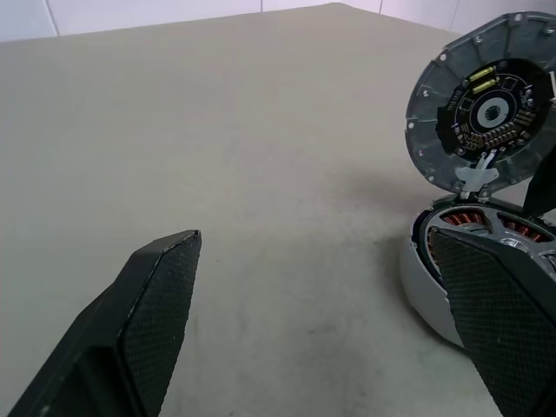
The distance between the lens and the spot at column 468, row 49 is 0.157 metres.
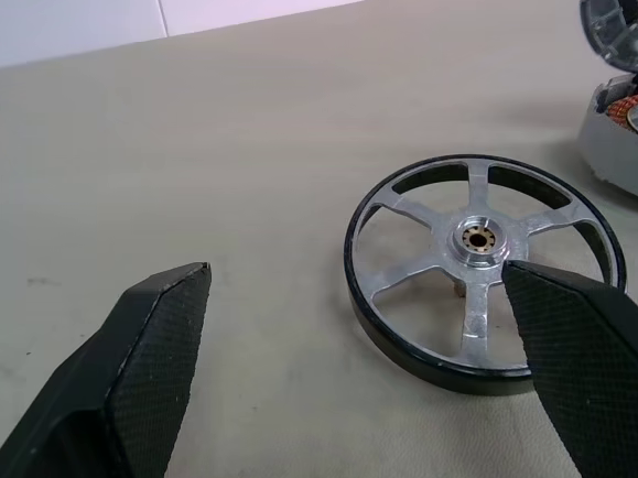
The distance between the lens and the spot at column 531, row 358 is 0.092 metres.
